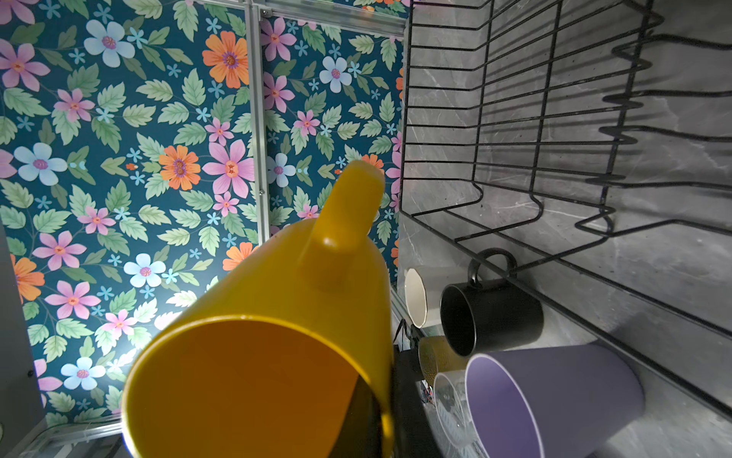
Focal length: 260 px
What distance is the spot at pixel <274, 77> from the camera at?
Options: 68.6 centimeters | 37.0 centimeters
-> 68.6 centimeters
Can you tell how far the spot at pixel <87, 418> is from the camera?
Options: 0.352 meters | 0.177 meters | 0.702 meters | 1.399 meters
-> 0.702 meters
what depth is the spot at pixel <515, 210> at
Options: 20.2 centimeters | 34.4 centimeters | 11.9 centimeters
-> 34.4 centimeters
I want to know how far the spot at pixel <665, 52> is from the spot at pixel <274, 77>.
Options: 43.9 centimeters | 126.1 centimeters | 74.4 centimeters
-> 74.4 centimeters
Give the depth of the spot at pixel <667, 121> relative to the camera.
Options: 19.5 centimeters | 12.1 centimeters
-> 19.5 centimeters
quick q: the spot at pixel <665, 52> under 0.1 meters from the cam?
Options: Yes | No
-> No
